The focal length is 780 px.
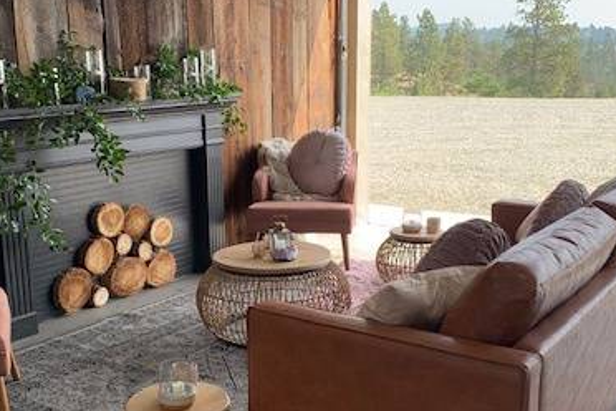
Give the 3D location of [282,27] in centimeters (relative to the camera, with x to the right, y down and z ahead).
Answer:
(-19, -128, 559)

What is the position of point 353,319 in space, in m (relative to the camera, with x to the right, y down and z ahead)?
(0.13, 0.32, 2.17)

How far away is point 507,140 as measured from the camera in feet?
28.7

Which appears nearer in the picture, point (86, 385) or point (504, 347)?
point (504, 347)

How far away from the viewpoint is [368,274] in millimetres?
4857

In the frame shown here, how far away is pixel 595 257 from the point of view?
7.80 ft

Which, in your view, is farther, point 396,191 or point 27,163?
point 396,191

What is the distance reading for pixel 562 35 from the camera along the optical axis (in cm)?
728

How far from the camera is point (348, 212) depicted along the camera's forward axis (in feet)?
16.0

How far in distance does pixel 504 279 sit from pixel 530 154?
6902 mm

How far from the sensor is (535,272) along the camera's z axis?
6.50 feet

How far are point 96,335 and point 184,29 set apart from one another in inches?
80.1

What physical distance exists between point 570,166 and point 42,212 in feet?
20.3

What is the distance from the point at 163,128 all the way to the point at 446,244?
2.38 meters

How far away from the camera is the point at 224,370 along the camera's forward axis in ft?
11.0

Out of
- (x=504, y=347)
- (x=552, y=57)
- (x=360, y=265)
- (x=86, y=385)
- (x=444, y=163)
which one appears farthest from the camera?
(x=444, y=163)

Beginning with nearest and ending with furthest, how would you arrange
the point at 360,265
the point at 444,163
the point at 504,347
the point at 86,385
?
the point at 504,347 < the point at 86,385 < the point at 360,265 < the point at 444,163

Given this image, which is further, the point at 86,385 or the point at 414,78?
the point at 414,78

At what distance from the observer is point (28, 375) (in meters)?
3.29

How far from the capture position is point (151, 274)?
14.7 feet

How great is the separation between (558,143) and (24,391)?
21.8 feet

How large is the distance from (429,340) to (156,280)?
2.79 m

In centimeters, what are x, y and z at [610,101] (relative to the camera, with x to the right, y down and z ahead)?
(289, -99, 763)
